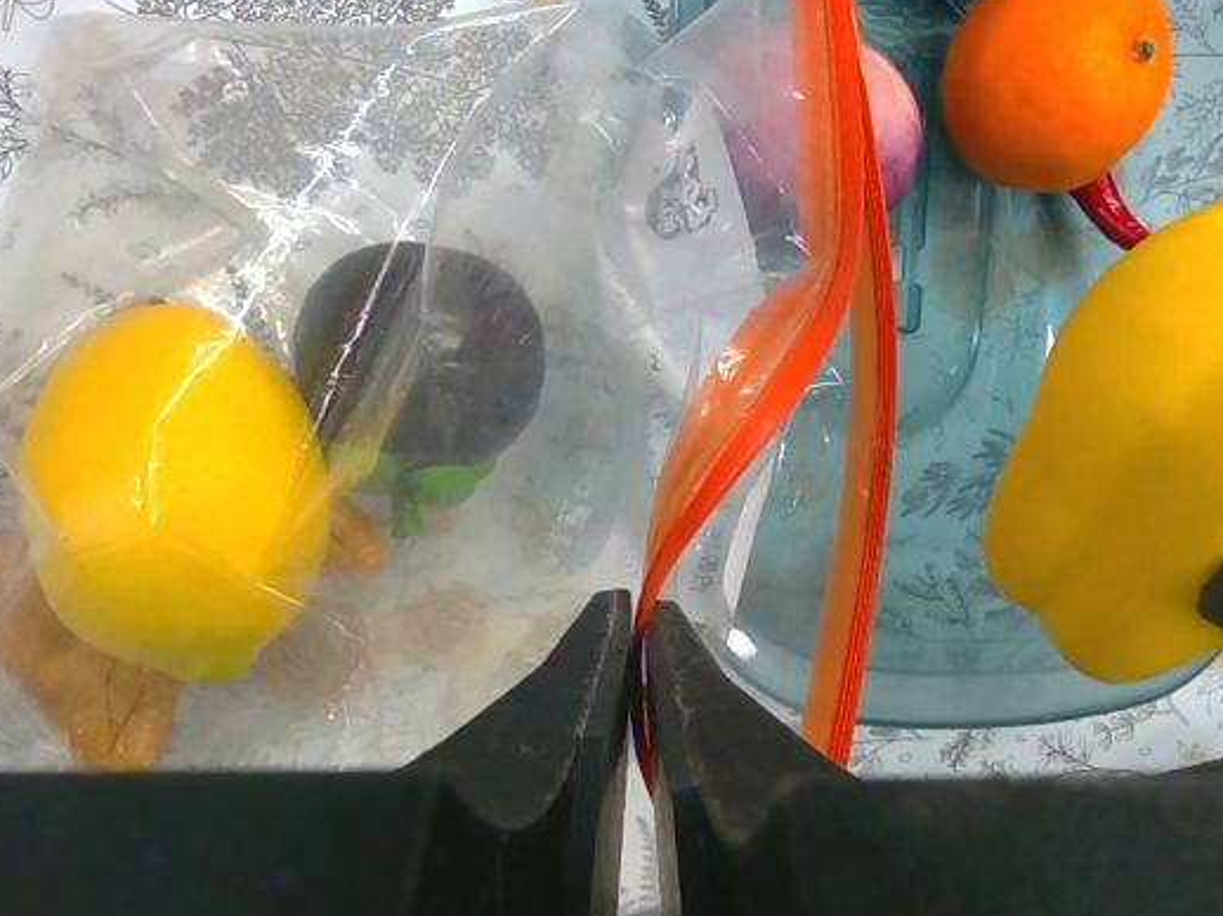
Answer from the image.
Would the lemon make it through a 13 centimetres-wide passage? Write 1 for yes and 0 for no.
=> 1
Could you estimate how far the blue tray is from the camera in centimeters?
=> 37.9 centimetres
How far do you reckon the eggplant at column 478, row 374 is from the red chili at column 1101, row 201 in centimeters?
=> 26.1 centimetres
